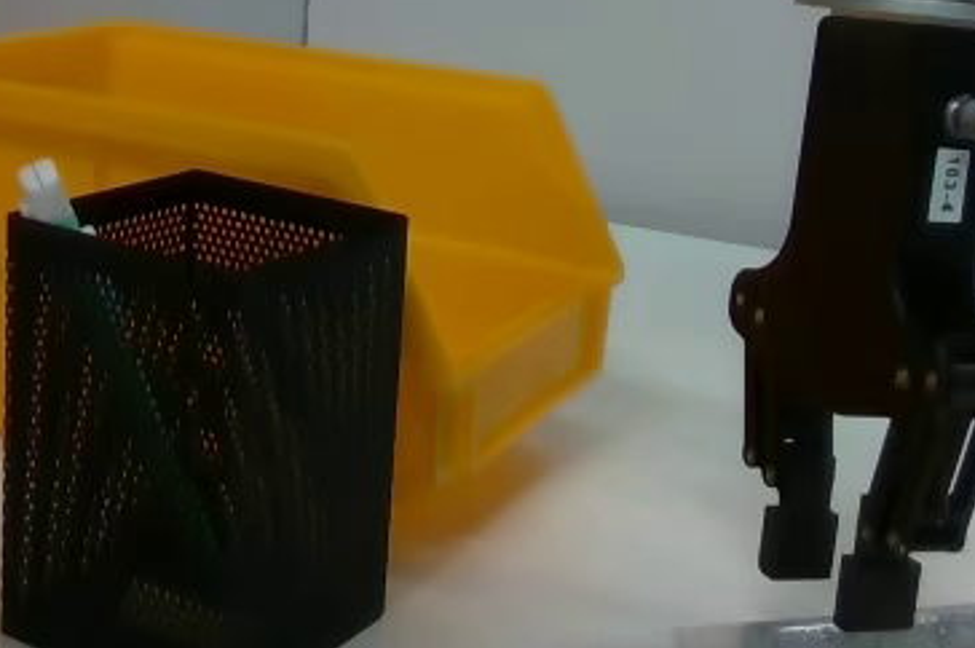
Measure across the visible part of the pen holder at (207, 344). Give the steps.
Real size ≈ 9.5 cm
Edges: (6, 438), (391, 458)
Apparent size = sqrt((391 - 6)^2 + (458 - 438)^2) = 386 px
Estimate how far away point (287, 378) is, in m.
0.373
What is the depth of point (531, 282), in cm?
55.1
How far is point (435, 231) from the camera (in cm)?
56.9
